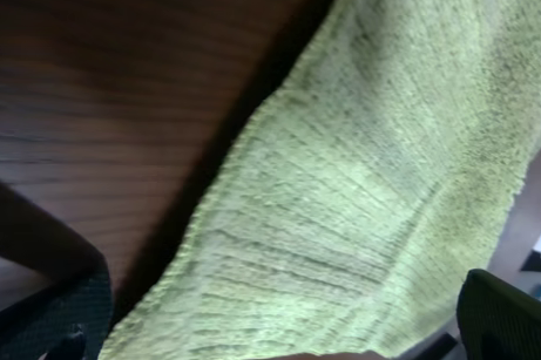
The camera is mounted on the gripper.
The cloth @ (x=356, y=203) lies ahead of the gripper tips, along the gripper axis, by 6.2 centimeters.
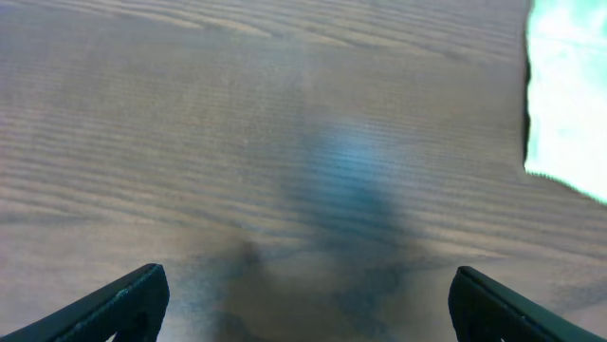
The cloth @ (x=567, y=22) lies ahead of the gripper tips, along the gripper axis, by 28.7 centimeters.
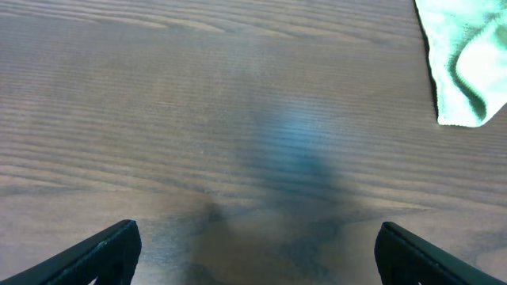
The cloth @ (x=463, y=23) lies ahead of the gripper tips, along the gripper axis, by 26.2 centimeters.
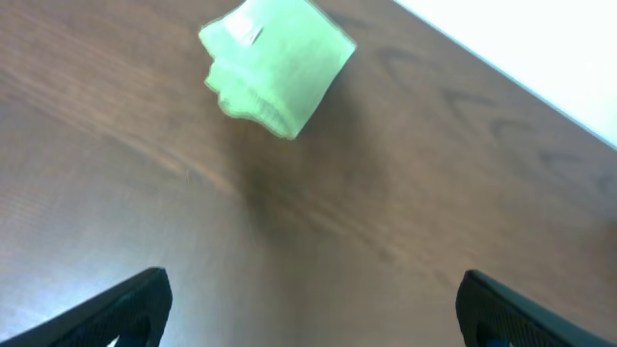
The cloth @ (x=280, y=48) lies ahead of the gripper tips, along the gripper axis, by 27.1 centimeters.
